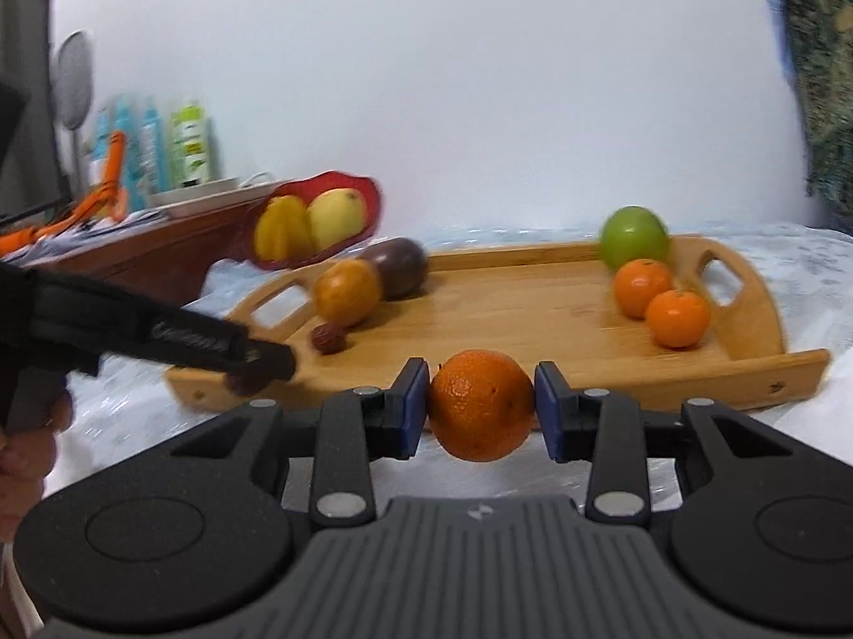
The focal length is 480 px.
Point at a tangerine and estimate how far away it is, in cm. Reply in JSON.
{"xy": [483, 404], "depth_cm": 12.4}
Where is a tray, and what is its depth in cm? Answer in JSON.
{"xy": [520, 320], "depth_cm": 32.5}
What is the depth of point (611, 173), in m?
0.758
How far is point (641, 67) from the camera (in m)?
0.706
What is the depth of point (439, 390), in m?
0.129
